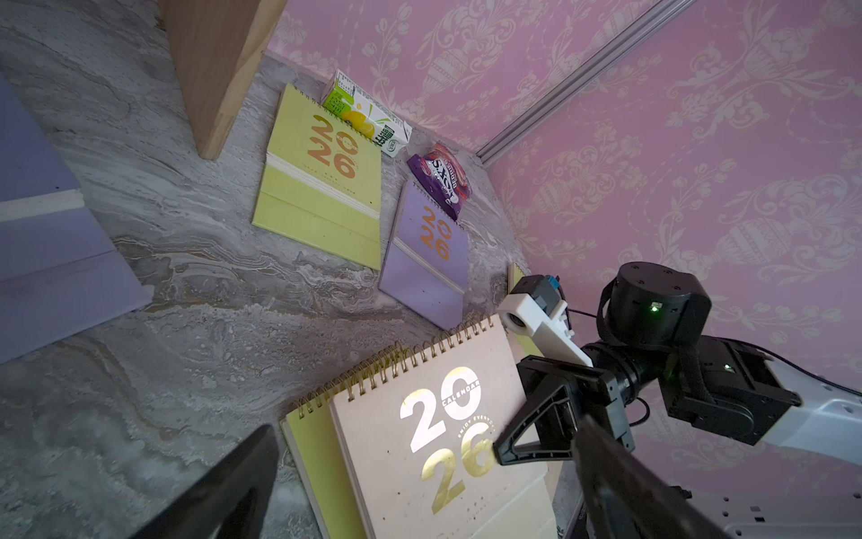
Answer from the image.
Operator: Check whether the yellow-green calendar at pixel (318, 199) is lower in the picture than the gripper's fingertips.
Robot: no
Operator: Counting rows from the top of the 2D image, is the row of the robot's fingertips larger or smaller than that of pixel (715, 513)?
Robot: smaller
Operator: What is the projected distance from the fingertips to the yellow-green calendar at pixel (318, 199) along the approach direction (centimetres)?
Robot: 28.9 centimetres
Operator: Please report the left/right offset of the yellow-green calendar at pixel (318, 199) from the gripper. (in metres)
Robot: 0.128 metres to the left
